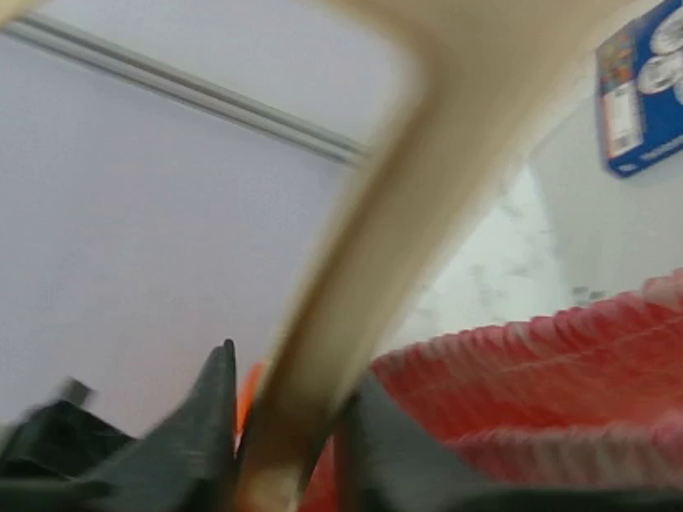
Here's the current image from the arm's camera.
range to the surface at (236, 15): 71.5 centimetres
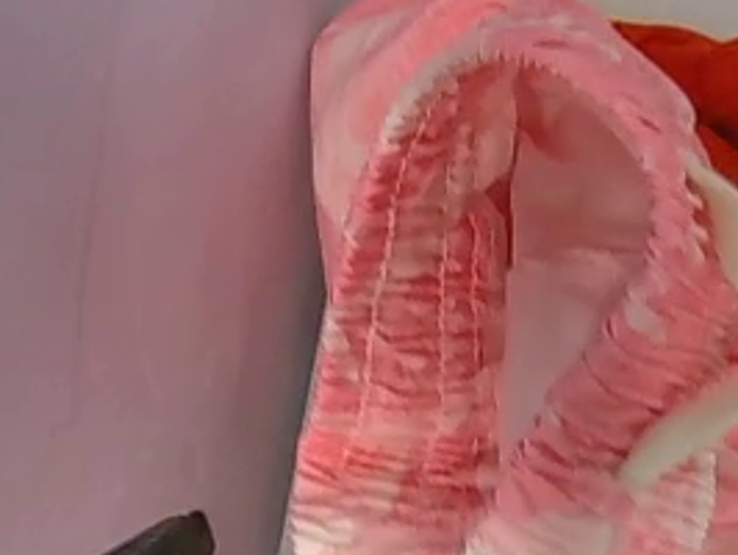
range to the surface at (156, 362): 25.0 centimetres
